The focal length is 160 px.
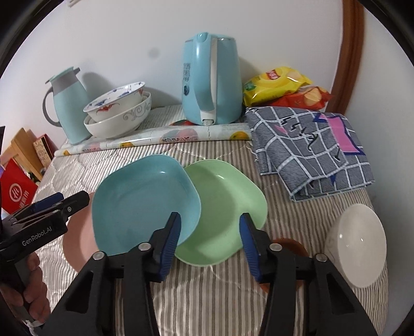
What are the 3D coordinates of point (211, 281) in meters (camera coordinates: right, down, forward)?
(0.001, 0.132, 0.168)

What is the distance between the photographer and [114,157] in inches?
12.41

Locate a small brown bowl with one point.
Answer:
[289,245]

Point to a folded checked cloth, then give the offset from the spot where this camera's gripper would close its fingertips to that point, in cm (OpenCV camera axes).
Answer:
[310, 150], offset (18.2, -8.5, 11.9)

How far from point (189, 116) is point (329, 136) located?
31.2cm

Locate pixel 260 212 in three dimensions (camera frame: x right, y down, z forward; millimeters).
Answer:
(66, 47, 199)

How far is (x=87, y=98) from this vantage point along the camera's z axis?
1.080 feet

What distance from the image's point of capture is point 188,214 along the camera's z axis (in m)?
0.18

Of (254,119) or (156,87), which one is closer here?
(254,119)

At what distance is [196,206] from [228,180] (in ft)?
0.30

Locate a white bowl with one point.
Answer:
(357, 248)

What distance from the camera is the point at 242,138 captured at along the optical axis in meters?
0.31

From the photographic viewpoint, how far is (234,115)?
13.31 inches

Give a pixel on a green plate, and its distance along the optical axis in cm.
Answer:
(228, 203), 23.6 cm

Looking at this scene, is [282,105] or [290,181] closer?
[290,181]

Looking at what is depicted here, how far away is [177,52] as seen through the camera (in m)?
0.32

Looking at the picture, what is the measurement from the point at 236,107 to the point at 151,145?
0.671 feet

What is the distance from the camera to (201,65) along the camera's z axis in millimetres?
203

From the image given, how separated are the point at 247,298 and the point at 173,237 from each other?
14.6 centimetres

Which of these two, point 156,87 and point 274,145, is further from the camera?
point 156,87

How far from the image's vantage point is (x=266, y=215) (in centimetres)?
19.0
